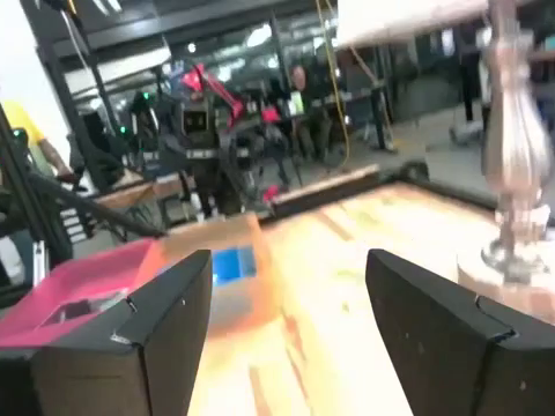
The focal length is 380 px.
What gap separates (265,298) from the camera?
46.2cm

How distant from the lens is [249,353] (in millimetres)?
404

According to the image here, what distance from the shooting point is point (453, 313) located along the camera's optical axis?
0.227 feet

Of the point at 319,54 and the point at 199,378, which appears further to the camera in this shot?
the point at 319,54

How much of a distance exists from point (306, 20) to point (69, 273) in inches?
192.19

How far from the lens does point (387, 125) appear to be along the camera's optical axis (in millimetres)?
5012

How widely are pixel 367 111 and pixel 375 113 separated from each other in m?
0.11

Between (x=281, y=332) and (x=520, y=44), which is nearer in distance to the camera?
(x=520, y=44)

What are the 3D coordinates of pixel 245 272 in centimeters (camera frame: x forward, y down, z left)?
(54.3, 9.3, 4.6)

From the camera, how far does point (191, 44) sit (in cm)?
461.4

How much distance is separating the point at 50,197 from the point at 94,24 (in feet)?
15.10

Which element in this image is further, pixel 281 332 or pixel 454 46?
pixel 454 46

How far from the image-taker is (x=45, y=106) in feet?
10.64

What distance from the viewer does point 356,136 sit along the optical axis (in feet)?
17.45

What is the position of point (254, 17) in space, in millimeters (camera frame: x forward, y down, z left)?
(4676, -2385, 285)

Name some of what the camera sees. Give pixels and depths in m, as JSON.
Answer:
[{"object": "blue case", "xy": [232, 266], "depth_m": 0.565}, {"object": "pink tray", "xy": [67, 306], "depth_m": 0.566}]

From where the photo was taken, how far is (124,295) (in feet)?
1.82

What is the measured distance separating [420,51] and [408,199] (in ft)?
15.51
